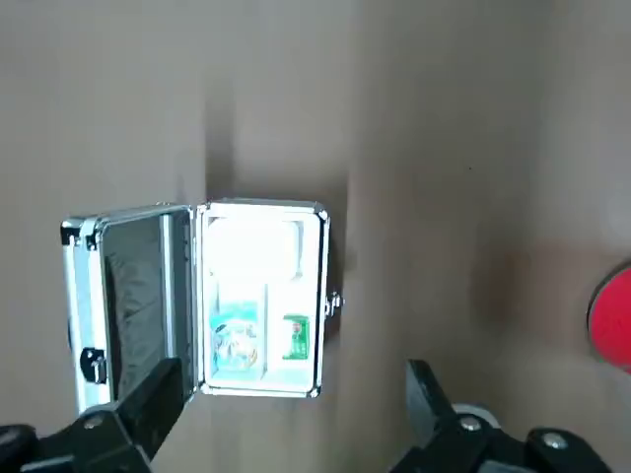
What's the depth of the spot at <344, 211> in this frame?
around 0.588m
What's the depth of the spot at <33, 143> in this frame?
around 0.565m
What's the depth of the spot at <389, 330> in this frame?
around 0.624m
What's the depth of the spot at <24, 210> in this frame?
around 0.582m
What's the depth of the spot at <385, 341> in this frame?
around 0.628m
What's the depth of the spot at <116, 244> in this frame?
around 0.367m
